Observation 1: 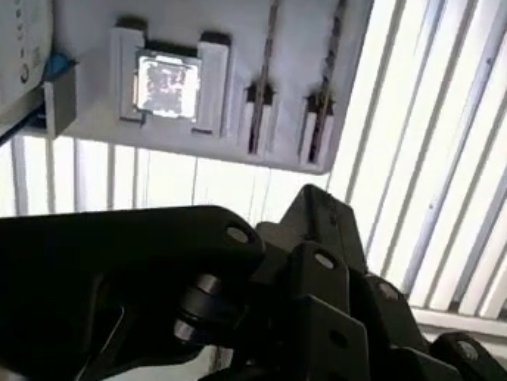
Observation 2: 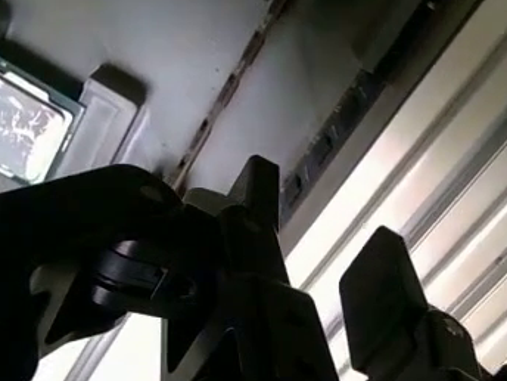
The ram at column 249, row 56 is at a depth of 19 cm.
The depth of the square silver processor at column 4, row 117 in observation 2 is 19 cm.
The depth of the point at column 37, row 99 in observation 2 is 19 cm.
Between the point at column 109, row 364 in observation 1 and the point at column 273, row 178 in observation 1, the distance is 29 cm.
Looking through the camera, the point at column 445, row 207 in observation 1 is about 38 cm away.
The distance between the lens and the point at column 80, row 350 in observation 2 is 26 cm.
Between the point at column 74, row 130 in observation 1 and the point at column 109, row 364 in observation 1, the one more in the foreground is the point at column 109, row 364 in observation 1.
